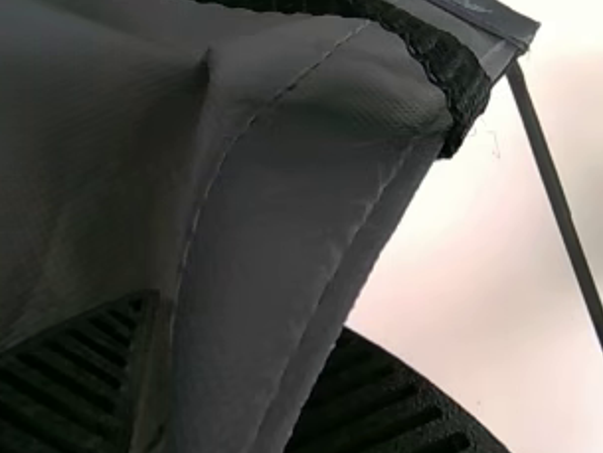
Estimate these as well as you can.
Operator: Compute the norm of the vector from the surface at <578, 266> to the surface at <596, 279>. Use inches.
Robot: It comes to 0.8 inches.
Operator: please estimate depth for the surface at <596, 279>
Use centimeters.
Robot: Depth: 54.9 centimeters.
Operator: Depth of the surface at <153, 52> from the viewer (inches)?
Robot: The camera is 11.7 inches from the surface at <153, 52>.
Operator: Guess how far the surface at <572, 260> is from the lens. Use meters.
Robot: The camera is 0.539 meters from the surface at <572, 260>.
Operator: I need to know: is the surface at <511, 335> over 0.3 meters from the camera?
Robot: Yes.
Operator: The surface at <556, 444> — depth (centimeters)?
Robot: Roughly 48.4 centimeters from the viewpoint.
